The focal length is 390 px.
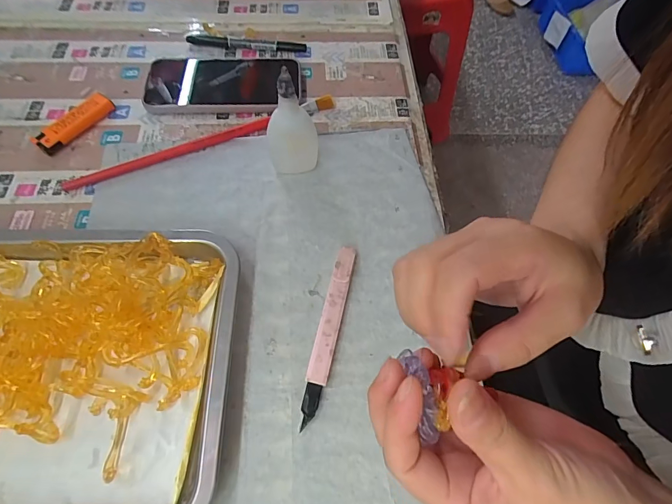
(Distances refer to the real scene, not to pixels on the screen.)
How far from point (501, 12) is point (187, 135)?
2270mm

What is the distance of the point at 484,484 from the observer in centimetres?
15.7

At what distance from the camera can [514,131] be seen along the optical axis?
152.9 cm

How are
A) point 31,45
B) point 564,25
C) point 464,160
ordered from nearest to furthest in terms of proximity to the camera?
point 31,45 < point 464,160 < point 564,25

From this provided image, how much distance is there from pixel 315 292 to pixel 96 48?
41.3 cm

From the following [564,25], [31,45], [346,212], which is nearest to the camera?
[346,212]

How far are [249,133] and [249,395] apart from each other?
25.4cm

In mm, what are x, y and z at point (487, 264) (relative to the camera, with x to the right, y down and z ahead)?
(60, 5, 152)

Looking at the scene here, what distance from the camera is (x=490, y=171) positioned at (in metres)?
1.424

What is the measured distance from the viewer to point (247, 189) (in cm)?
36.1

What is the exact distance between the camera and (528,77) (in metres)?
1.723

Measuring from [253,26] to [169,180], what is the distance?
0.255 meters

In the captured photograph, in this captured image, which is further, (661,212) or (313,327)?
(313,327)

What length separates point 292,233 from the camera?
336 mm

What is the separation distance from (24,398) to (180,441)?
0.111 m

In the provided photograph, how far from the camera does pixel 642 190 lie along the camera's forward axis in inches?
6.51

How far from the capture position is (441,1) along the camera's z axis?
104.1cm

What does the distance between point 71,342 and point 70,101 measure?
0.928 ft

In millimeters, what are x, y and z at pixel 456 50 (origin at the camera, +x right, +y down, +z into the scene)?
(372, -626, 1196)

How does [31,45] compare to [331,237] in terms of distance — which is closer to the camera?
[331,237]

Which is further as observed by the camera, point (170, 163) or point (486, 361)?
point (170, 163)

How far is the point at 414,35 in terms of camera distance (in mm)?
1119

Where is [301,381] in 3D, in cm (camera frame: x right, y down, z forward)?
(-2.5, 9.3, 27.7)
